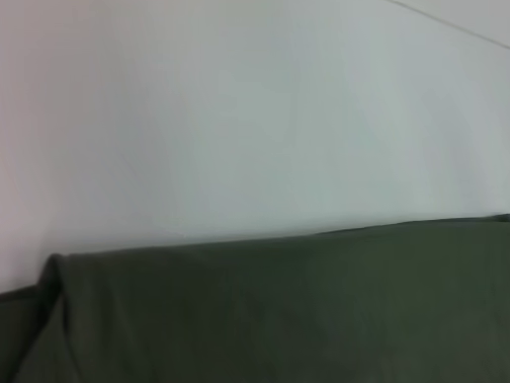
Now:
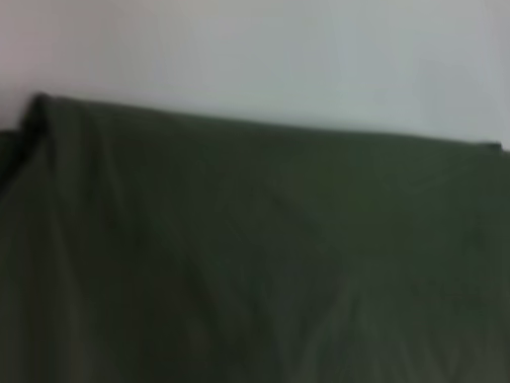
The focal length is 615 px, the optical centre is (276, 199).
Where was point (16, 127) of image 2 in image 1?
[37, 283]
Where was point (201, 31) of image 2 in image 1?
[204, 159]
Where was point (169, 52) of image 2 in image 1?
[175, 184]
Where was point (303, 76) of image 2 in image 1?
[304, 184]
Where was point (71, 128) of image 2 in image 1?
[86, 276]
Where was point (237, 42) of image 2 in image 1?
[239, 163]
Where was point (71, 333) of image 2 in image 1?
out of view
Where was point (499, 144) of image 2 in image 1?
out of view
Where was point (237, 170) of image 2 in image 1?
[246, 287]
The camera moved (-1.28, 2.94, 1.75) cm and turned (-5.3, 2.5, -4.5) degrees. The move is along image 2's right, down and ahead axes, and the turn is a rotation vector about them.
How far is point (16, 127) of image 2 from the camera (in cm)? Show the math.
In image 1: (37, 283)
Lens distortion: small
Corrected for the turn = (37, 283) rotated by (5.3, -2.5, 4.5) degrees = (4, 206)
Parallax in y = 206 − 127 = 79 px
Pixels from centre = 206 − 199 = 7 px
Depth = (focal length × move down − pixels from centre × move ahead) ÷ parallax = (615 × 2.94 − 7 × 1.75) ÷ 79 = (1808.1 − 12.25) ÷ 79 = 1795.85 ÷ 79 = 22.7 cm
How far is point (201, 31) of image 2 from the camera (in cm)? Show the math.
In image 1: (204, 159)
Lens distortion: small
Corrected for the turn = (204, 159) rotated by (5.3, -2.5, 4.5) degrees = (181, 94)
Parallax in y = 94 − 31 = 63 px
Pixels from centre = 94 − 199 = -105 px
Depth = (focal length × move down − pixels from centre × move ahead) ÷ parallax = (615 × 2.94 − (-105) × 1.75) ÷ 63 = (1808.1 − (-183.75)) ÷ 63 = 1991.85 ÷ 63 = 31.6 cm
